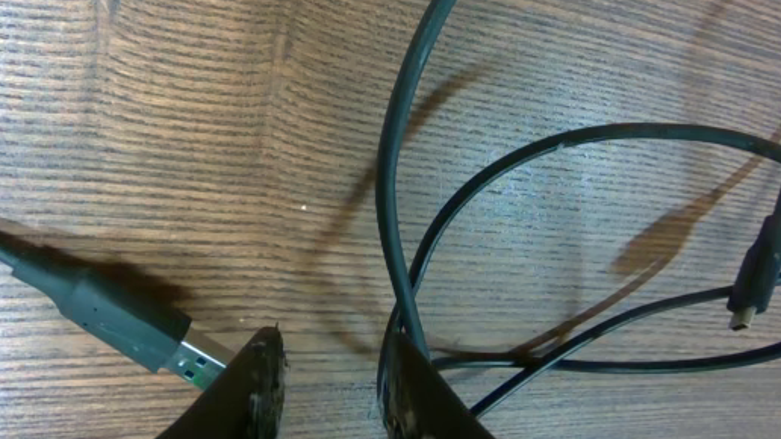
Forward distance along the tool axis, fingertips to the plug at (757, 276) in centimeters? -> 6
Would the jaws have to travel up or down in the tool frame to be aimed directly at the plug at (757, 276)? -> down
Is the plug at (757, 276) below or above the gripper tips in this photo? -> above
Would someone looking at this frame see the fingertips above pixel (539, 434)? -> yes
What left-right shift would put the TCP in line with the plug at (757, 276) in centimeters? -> right by 14
